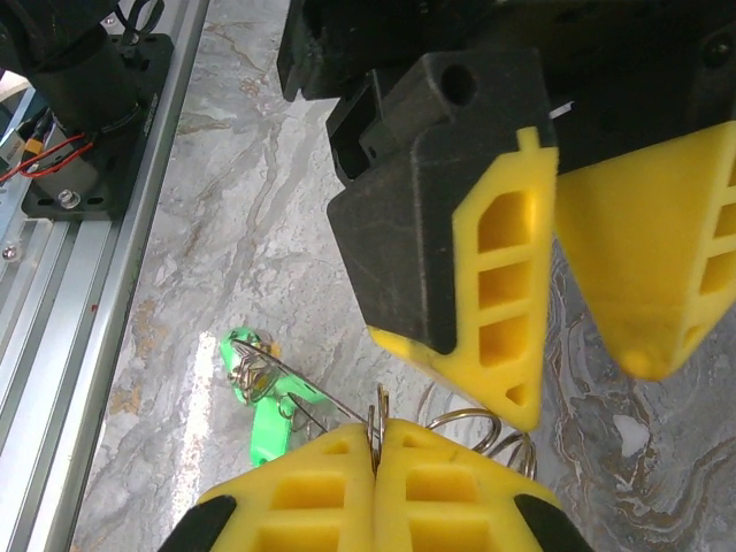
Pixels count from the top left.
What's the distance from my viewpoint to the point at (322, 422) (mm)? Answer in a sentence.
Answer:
From the lens, the point at (322, 422) is about 248 millimetres away.
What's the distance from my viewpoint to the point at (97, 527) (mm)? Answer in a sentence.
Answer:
From the lens, the point at (97, 527) is about 224 millimetres away.
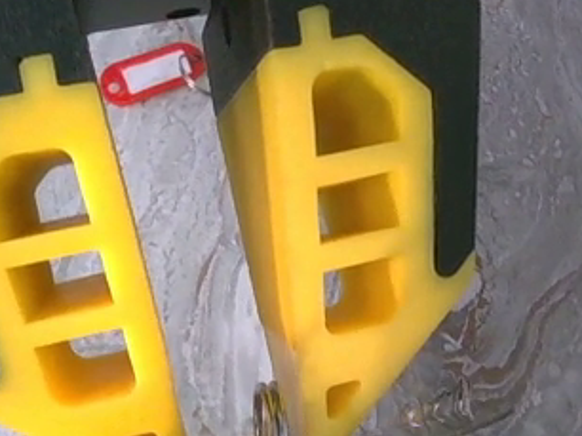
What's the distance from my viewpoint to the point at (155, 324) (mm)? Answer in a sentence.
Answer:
From the lens, the point at (155, 324) is about 91 millimetres away.
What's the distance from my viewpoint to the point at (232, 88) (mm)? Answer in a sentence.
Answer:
From the lens, the point at (232, 88) is about 112 millimetres away.
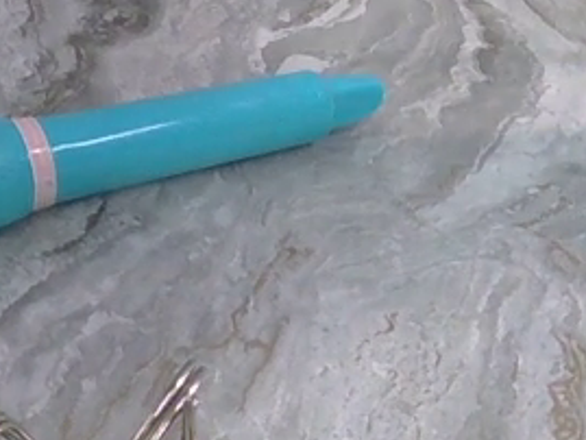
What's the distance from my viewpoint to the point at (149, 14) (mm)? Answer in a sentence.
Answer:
From the lens, the point at (149, 14) is about 464 millimetres away.
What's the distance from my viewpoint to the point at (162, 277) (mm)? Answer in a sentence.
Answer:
From the lens, the point at (162, 277) is about 325 millimetres away.
